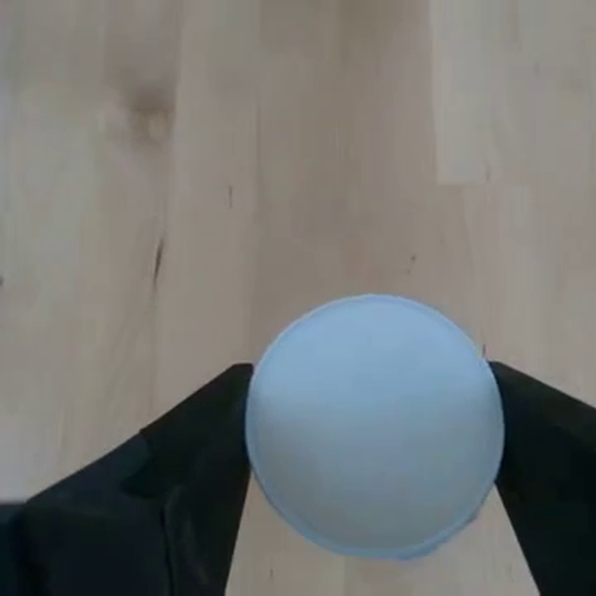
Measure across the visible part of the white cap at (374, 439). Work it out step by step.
Real size ≈ 4.4 cm
Edge pixels: (374, 295), (374, 557)
Size in the image = 557 - 295 = 262 px
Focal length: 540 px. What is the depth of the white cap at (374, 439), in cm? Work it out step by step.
Depth = focal length * real size / size in the image = 540 * 4.4 / 262 = 9.1 cm
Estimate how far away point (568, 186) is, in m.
0.267
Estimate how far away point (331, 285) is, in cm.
26.9
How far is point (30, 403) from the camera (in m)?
0.272
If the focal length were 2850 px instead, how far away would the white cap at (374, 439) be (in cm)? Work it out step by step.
Depth = focal length * real size / size in the image = 2850 * 4.4 / 262 = 47.9 cm
